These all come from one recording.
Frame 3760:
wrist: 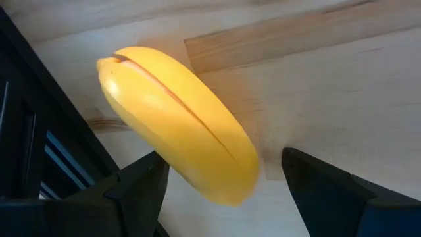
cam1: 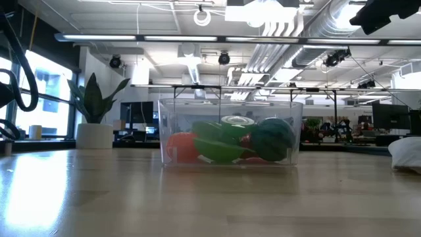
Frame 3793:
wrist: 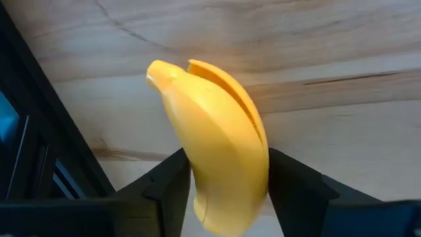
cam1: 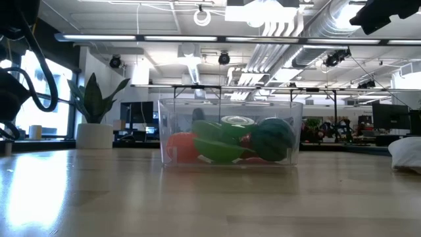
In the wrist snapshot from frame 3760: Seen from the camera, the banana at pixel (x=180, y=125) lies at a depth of 7.3 cm.
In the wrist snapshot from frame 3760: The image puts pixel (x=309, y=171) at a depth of 8.5 cm.
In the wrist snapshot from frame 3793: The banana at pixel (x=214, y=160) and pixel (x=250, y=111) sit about 2.4 cm from each other.
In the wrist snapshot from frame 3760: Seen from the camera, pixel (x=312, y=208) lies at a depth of 8.4 cm.
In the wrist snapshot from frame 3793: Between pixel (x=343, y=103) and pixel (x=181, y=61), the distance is 6.9 cm.
